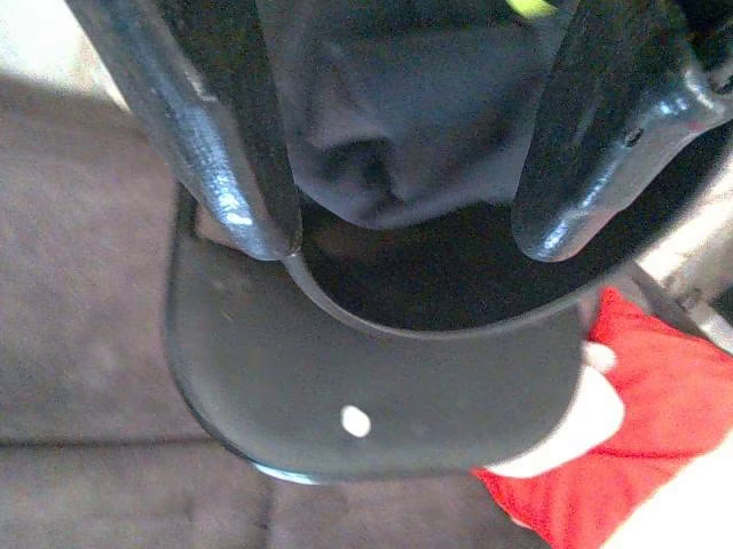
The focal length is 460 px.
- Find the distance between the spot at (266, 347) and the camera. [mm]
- 369 mm.
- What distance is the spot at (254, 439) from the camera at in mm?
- 345 mm.
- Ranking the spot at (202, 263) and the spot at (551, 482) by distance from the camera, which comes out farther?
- The spot at (551, 482).
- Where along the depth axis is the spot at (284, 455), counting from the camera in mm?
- 354 mm.
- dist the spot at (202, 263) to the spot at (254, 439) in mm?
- 144 mm.
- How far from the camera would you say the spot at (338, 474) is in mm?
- 372 mm.
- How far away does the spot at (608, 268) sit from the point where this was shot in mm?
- 359 mm.
